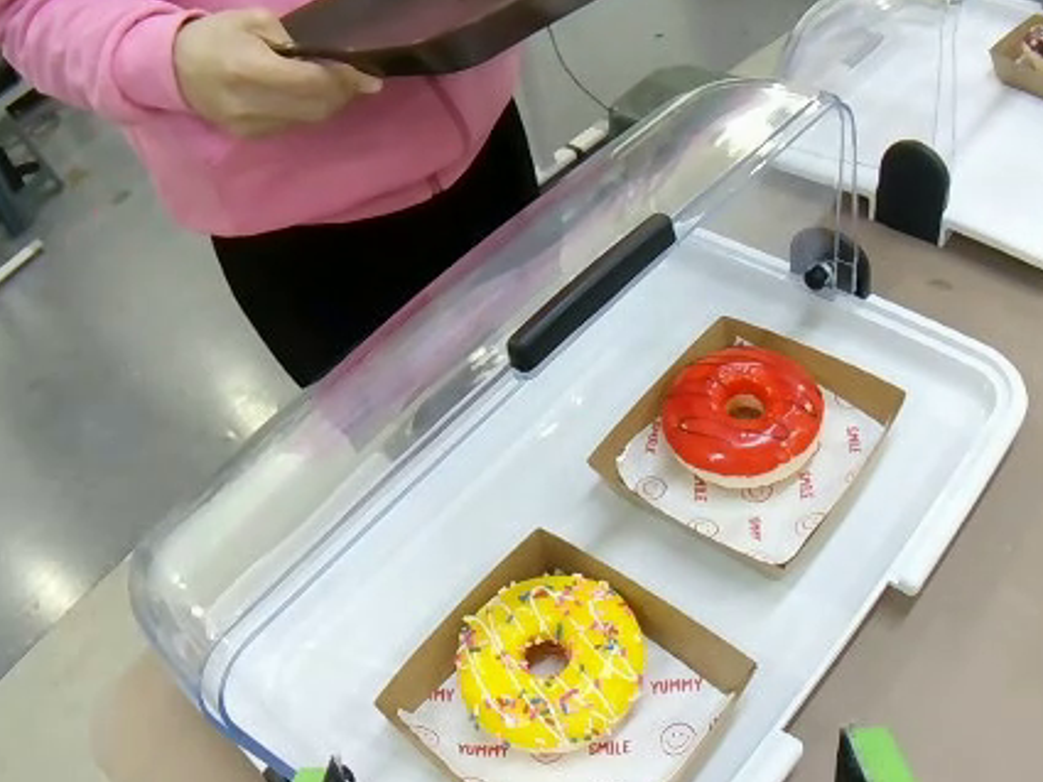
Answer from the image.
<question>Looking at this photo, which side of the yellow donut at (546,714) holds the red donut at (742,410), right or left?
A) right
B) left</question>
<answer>A</answer>
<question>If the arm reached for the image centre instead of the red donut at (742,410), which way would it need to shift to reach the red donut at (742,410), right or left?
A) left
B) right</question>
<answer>B</answer>
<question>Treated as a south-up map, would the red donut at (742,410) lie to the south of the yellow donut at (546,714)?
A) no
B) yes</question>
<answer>B</answer>
